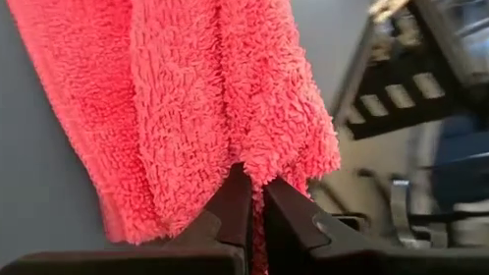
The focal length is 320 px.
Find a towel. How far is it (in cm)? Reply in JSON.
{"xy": [157, 28], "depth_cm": 10.1}
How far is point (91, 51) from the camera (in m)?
0.120
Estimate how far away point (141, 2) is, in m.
0.102
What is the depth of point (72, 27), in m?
0.119
